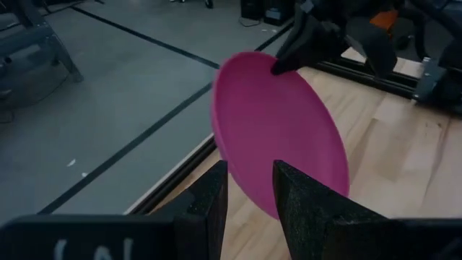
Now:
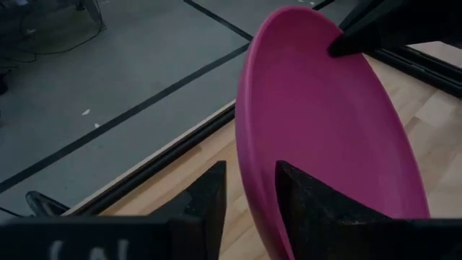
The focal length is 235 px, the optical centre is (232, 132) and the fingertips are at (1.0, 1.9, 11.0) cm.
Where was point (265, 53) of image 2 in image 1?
[228, 86]
